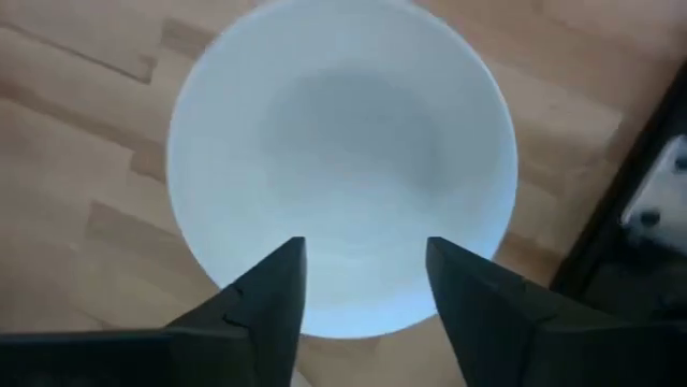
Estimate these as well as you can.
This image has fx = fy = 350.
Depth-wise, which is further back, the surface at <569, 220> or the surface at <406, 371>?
the surface at <406, 371>
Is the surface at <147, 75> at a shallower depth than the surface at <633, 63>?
no
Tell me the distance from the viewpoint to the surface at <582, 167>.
approximately 0.196 metres
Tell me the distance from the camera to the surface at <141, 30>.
approximately 0.207 metres
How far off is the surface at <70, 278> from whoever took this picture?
approximately 0.248 metres
